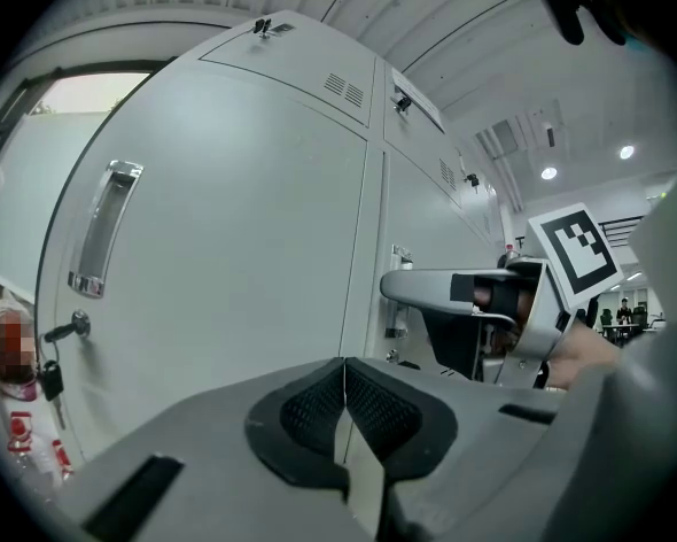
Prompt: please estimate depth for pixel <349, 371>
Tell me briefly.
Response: The depth of pixel <349, 371> is 9.5 cm.

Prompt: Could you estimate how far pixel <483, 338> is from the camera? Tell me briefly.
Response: The range from the camera to pixel <483, 338> is 12.6 cm.

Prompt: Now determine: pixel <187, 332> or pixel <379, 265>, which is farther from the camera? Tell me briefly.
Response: Of pixel <187, 332> and pixel <379, 265>, the more distant from the viewpoint is pixel <379, 265>.

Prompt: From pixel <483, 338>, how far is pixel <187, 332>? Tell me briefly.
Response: Between pixel <483, 338> and pixel <187, 332>, the distance is 24.4 cm.

